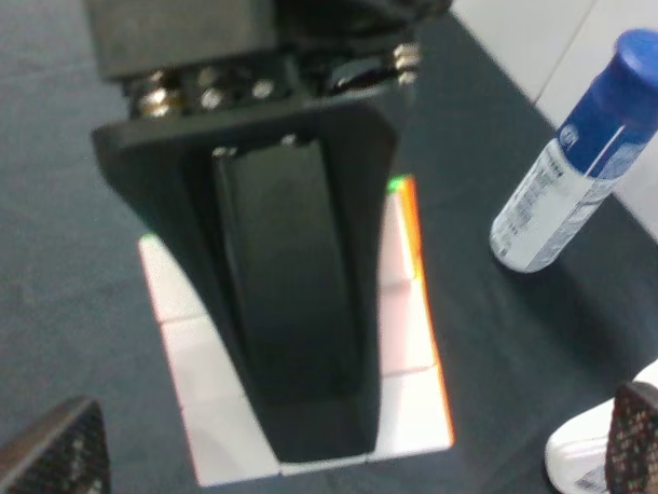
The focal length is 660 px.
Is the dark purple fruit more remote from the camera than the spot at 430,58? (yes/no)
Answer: dark purple fruit not visible
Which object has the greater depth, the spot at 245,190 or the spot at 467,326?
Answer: the spot at 467,326
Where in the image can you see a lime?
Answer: lime not visible
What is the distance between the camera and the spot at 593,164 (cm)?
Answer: 37 cm
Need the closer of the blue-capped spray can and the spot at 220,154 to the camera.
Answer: the spot at 220,154
